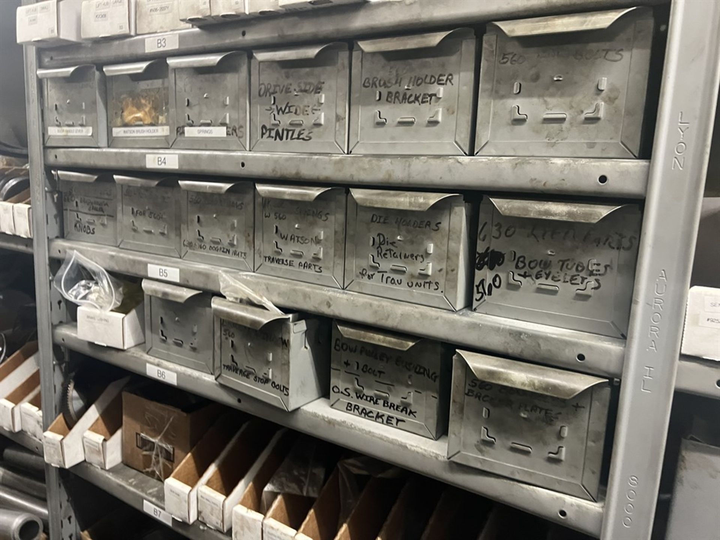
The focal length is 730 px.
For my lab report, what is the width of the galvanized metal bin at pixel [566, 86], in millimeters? 136 millimeters.
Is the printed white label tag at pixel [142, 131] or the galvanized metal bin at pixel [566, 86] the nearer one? The galvanized metal bin.
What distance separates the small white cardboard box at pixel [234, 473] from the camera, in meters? 0.955 meters.
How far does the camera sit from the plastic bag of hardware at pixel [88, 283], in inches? 41.3 inches.
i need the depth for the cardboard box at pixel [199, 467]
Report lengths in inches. 37.9 inches.
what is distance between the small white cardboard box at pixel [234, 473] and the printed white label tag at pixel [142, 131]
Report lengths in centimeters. 46.1 centimeters.
